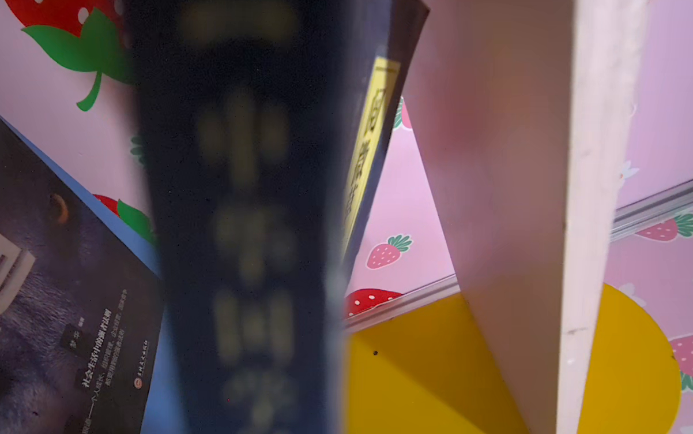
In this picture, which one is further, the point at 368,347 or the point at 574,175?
the point at 368,347

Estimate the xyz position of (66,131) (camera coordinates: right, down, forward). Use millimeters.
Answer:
(-336, -96, 423)

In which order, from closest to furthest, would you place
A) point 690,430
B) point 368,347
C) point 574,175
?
point 574,175 < point 368,347 < point 690,430

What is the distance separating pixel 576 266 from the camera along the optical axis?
12.4 cm

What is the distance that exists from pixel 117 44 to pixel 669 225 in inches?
36.21

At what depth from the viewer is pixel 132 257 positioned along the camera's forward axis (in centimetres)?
26.0

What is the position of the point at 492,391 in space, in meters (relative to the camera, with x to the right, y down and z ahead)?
(0.149, 0.171, 0.421)

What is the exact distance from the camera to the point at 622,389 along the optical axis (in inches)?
15.35

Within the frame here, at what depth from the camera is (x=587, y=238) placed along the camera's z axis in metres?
0.115

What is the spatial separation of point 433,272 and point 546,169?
2.388 feet

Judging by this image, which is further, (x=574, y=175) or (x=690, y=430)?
(x=690, y=430)

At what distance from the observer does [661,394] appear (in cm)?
38.0

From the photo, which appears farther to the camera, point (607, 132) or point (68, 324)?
point (68, 324)

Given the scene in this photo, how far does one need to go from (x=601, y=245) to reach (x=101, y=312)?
248 millimetres

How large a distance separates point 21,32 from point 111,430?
0.376 metres

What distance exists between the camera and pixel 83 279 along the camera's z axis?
8.41 inches

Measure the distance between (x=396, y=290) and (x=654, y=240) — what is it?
0.457 metres

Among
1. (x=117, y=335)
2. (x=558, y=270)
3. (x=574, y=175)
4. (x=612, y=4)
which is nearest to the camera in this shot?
(x=612, y=4)

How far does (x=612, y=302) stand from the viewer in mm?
437

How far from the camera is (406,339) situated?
0.485 m

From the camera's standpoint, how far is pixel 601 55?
7.8cm

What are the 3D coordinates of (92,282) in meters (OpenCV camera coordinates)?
(-0.158, 0.038, 0.219)

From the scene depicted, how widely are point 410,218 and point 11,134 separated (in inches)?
22.69
